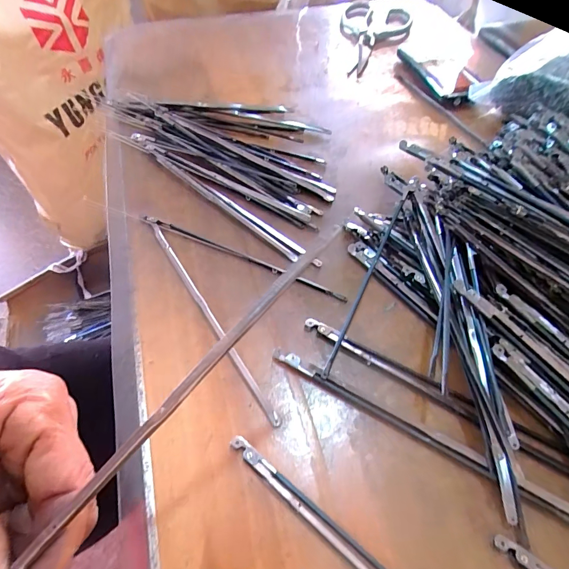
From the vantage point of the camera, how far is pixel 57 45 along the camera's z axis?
67.3cm

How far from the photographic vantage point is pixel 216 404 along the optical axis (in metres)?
0.217

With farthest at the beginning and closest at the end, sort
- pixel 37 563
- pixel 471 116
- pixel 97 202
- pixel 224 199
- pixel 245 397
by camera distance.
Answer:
1. pixel 97 202
2. pixel 471 116
3. pixel 224 199
4. pixel 245 397
5. pixel 37 563

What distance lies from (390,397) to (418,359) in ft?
0.104

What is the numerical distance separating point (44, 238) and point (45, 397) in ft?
3.608

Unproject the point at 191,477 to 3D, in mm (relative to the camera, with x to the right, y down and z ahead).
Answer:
(-47, 99, 195)

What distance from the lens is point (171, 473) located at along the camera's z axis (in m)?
0.198

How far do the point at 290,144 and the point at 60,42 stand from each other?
1.972 feet

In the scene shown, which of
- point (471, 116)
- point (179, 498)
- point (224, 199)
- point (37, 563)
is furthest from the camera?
point (471, 116)

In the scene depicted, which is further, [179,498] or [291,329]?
[291,329]

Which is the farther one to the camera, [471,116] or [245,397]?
[471,116]

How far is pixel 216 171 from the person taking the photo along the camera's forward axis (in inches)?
12.82

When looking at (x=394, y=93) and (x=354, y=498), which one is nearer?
(x=354, y=498)

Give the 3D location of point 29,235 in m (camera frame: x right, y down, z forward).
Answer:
(-0.732, -0.141, 1.078)

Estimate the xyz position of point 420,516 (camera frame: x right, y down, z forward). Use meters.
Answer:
(0.066, 0.112, 0.187)

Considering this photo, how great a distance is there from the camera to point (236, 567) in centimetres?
17.4

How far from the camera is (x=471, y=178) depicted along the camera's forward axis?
265 mm

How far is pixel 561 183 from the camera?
0.265 metres

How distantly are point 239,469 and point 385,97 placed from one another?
406 millimetres

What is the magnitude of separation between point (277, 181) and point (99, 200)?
0.663 m

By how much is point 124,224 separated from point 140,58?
26.9 cm

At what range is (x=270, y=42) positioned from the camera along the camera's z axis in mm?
461

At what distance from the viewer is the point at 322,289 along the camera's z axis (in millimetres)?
263
